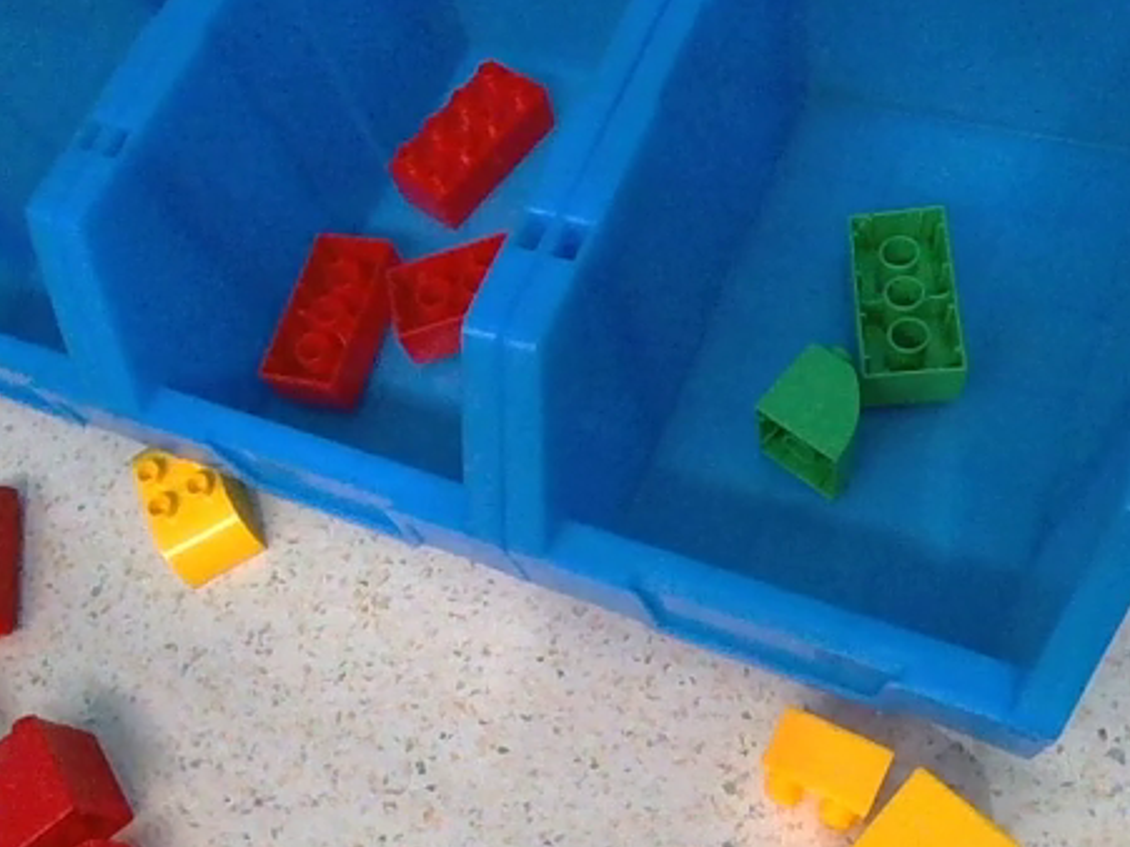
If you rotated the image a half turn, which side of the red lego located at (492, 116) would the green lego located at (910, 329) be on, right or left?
Left.
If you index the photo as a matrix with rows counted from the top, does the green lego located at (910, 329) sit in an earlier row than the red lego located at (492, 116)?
No.
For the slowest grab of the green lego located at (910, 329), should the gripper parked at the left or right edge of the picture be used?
Left.
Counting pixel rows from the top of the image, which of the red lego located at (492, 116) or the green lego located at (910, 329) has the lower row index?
The red lego.
